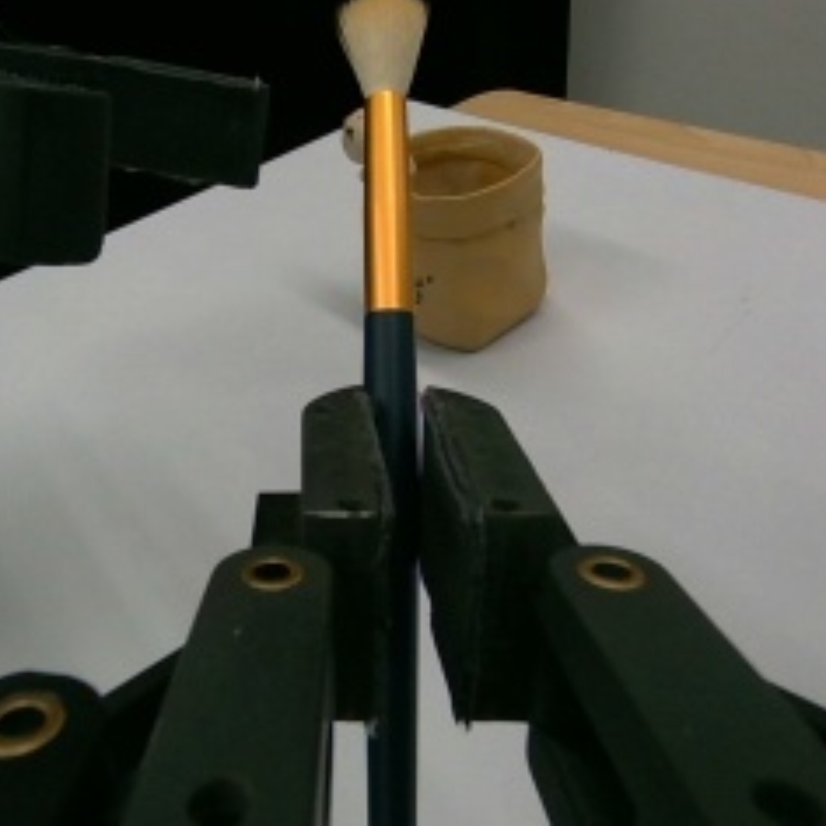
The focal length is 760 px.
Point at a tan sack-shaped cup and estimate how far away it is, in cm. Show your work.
Location: (467, 169)
Endpoints: (474, 126), (481, 347)
Apparent size = sqrt((481 - 474)**2 + (347 - 126)**2) = 221 px
Real size ~ 10.2 cm
Distance = focal length * real size / apparent size = 760 * 10.2 / 221 = 35.1 cm
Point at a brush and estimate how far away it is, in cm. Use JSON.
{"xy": [372, 47], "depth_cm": 10.1}
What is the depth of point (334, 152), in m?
0.561
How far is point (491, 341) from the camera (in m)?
0.341
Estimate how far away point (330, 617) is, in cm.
6.5
